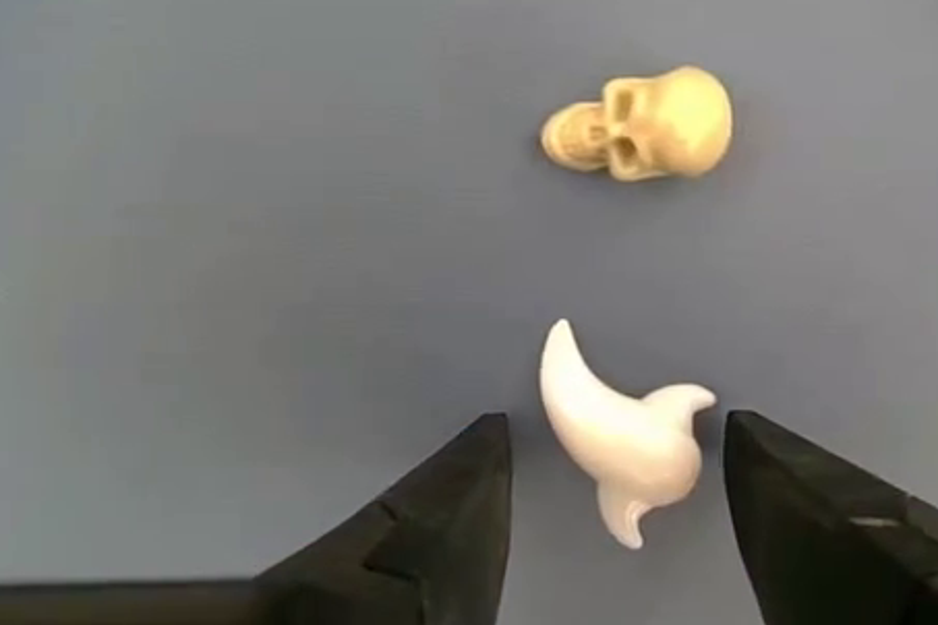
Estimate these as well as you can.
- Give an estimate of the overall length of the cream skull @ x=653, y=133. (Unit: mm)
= 25
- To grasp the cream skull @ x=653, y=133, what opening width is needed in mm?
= 13
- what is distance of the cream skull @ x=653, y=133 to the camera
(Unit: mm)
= 86
